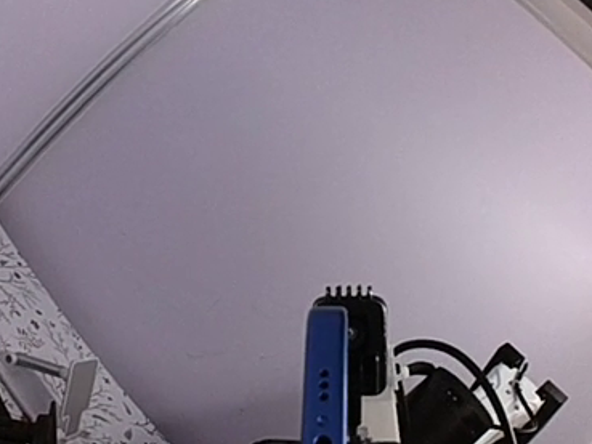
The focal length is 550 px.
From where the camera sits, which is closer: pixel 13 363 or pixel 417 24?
pixel 13 363

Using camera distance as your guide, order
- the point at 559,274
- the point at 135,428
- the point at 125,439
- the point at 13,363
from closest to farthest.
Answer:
the point at 13,363, the point at 125,439, the point at 135,428, the point at 559,274

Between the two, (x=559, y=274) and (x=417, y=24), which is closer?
(x=559, y=274)

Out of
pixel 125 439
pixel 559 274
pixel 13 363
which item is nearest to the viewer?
pixel 13 363

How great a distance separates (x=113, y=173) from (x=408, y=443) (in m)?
0.716

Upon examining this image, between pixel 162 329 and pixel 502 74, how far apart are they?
2.260 feet

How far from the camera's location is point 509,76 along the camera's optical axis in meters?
0.836

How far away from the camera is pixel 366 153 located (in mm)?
843

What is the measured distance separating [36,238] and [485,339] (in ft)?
2.495

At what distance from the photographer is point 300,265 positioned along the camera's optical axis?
829mm

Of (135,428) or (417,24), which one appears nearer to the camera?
(135,428)

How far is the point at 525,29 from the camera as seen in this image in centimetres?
84.6

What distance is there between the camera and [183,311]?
0.837 metres

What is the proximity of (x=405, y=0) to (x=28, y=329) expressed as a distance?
0.790 meters

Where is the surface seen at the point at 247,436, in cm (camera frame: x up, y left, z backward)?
(-32.9, 7.5, -79.4)

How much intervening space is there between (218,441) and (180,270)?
0.276m

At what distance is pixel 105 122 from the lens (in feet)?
2.969

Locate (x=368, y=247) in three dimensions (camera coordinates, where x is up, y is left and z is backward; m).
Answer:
(-0.039, -0.109, -0.820)

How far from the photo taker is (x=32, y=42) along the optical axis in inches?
28.93

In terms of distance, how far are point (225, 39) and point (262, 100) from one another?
0.449 ft

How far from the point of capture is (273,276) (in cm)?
83.0

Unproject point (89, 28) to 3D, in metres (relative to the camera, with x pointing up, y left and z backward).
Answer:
(0.309, 0.338, -0.804)

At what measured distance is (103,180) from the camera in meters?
0.888
